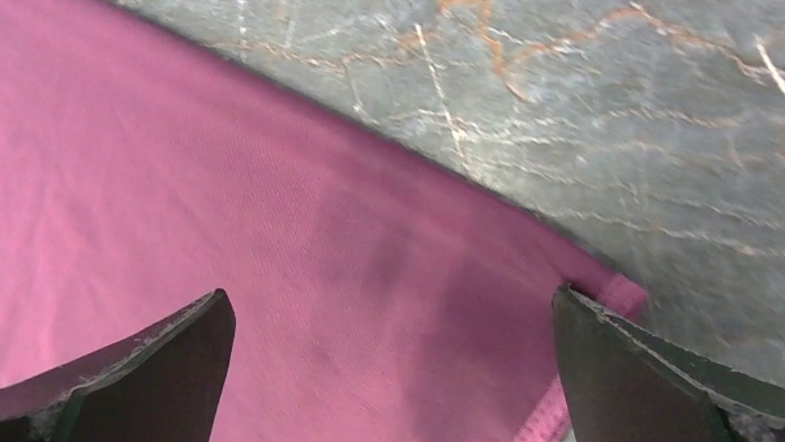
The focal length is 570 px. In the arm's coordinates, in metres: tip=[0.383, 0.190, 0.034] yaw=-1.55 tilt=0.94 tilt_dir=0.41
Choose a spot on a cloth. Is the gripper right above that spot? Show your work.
Cloth: at (94, 177)
Where the gripper would land: (432, 290)
Error right in the image ≈ -0.168 m
Error up in the image ≈ 0.041 m
Image right, in the arm's axes = (cos(yaw), sin(yaw)) = (cos(-1.55), sin(-1.55)) = (0.021, -1.000)
Image up, in the arm's axes = (-sin(yaw), cos(yaw)) = (1.000, 0.021)
Move = error right × image right + error up × image up = -0.168 × (0.021, -1.000) + 0.041 × (1.000, 0.021) = (0.037, 0.169) m
Goal = tip + move = (0.383, 0.190) + (0.037, 0.169) = (0.420, 0.359) m
Distance to move = √(0.037² + 0.169²) = 0.173 m
Lined up (within 0.02 m)? 0.173 ≥ 0.02, so no
